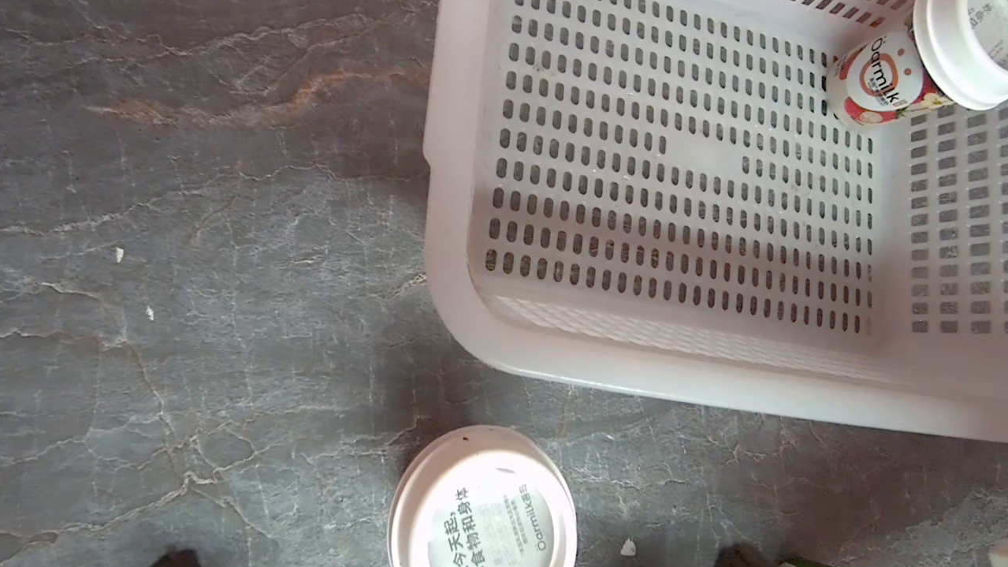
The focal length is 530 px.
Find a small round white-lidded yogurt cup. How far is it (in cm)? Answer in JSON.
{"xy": [481, 510], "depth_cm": 20.5}
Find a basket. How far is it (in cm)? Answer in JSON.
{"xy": [681, 241], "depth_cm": 30.6}
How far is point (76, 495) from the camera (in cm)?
23.0
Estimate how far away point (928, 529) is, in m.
0.331
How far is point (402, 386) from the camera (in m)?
0.268
